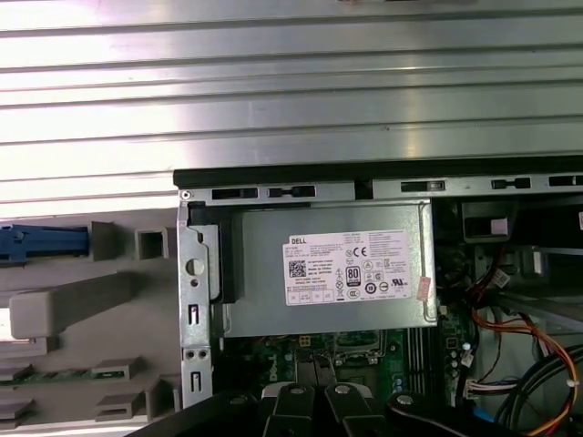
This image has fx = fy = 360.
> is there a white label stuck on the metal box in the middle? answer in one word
yes
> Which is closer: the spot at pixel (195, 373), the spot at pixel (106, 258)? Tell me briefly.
That's the spot at pixel (195, 373).
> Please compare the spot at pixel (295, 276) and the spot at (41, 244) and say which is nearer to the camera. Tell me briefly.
The closer one is the spot at pixel (295, 276).
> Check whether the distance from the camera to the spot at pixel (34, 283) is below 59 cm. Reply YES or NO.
YES
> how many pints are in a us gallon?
8 pints
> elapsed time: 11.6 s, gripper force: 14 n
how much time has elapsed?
11.6 seconds have elapsed.
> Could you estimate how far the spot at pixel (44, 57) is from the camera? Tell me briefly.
The spot at pixel (44, 57) sits about 38.0 cm away.
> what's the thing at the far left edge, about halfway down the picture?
it's a blue plastic piece that looks like a latch or handle.
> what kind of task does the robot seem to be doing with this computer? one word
disassembly
